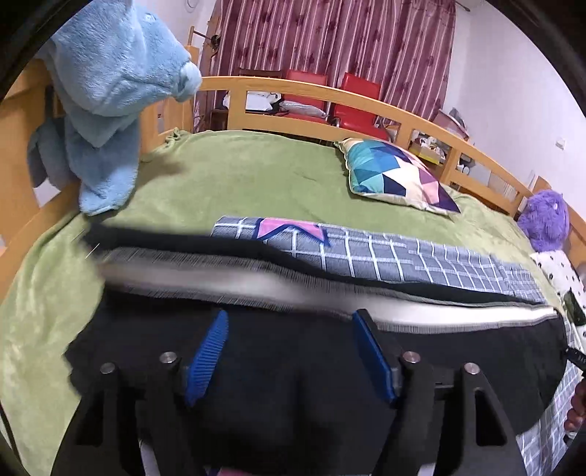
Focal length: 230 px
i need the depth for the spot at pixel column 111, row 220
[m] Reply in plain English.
By my estimate, the spot at pixel column 111, row 220 is 0.315 m from the camera.
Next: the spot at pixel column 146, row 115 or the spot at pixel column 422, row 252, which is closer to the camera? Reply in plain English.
The spot at pixel column 146, row 115 and the spot at pixel column 422, row 252 differ in depth, and the closer of them is the spot at pixel column 422, row 252.
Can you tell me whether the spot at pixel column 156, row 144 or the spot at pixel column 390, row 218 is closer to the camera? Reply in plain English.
Between the spot at pixel column 390, row 218 and the spot at pixel column 156, row 144, the nearer to the camera turns out to be the spot at pixel column 390, row 218.
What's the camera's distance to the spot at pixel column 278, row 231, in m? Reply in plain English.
The estimated depth of the spot at pixel column 278, row 231 from the camera is 0.350 m.
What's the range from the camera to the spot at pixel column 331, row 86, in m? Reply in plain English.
Looking through the camera, the spot at pixel column 331, row 86 is about 1.520 m away.
